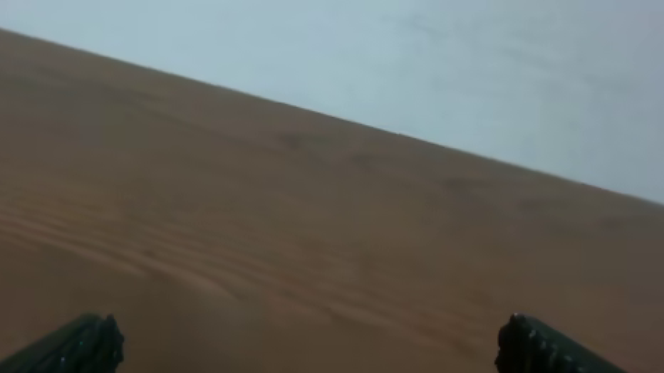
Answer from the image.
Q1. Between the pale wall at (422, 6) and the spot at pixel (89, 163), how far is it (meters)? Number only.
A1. 0.40

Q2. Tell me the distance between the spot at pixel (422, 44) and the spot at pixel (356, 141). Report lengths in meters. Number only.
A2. 0.14

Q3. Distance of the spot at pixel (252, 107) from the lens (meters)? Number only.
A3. 0.57

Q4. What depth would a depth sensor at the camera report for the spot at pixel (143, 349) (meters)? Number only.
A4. 0.26

